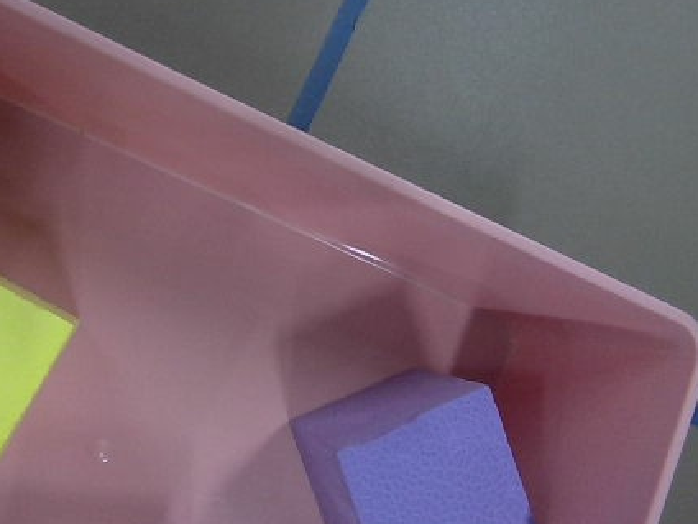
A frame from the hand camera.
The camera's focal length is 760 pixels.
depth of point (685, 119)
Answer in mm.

383 mm

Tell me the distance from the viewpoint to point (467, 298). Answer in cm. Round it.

33 cm

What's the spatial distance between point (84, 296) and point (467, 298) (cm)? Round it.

16 cm

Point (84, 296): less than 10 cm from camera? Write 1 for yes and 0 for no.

0

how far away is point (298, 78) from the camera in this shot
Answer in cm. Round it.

32 cm

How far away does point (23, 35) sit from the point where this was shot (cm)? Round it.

21 cm

